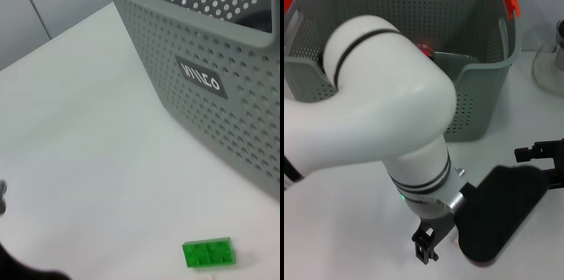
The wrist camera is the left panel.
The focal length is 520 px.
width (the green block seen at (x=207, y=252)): 18 mm.
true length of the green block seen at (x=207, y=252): 33 mm.
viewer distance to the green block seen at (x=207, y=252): 358 mm.
